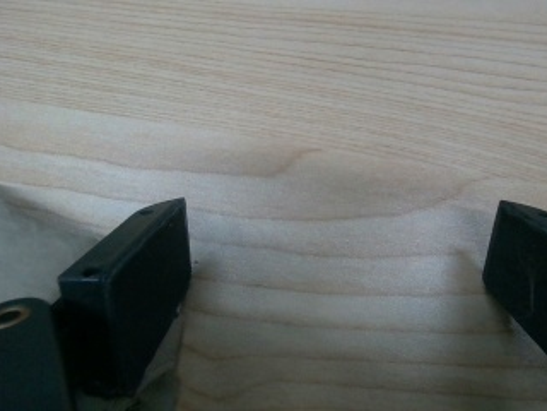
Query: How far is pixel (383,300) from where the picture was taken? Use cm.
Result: 10 cm
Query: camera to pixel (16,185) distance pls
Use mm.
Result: 121 mm
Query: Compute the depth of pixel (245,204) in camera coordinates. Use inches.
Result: 4 in
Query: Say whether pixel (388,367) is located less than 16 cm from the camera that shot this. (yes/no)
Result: Yes
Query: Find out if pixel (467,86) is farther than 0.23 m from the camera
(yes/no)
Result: No
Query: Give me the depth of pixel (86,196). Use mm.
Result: 117 mm
